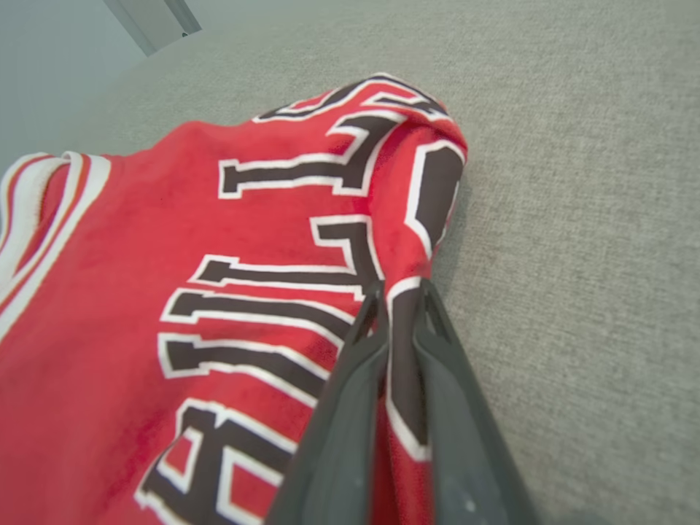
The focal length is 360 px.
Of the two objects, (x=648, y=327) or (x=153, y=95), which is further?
(x=153, y=95)

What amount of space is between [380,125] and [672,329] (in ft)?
0.309

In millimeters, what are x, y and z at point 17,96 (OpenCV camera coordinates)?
(-584, -292, 654)

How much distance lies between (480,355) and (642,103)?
0.115 metres

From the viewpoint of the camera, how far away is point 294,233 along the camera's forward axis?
0.396ft

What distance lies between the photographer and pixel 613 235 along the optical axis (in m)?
0.098

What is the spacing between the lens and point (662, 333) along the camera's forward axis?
8.0 cm

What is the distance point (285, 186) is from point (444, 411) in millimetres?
86

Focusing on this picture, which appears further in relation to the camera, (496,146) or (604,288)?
(496,146)

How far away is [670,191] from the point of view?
0.324 feet

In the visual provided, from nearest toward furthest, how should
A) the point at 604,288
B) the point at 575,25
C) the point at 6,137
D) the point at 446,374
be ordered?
the point at 446,374
the point at 604,288
the point at 575,25
the point at 6,137

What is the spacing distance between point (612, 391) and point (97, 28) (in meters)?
0.997

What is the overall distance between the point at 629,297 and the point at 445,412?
65 millimetres

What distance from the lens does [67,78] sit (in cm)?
71.0

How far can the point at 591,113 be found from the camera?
0.127 meters

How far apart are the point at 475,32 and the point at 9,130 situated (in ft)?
2.686

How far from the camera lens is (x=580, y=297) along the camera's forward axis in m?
0.093

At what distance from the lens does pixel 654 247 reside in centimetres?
9.2

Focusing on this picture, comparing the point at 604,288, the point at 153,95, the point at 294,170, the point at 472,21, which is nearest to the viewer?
the point at 604,288

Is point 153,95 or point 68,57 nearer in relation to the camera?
point 153,95

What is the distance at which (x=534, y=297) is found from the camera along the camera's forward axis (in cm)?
9.7

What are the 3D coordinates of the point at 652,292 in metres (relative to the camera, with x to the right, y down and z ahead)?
(0.080, 0.008, 0.086)

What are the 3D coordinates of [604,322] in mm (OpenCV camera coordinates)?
(66, 16, 87)
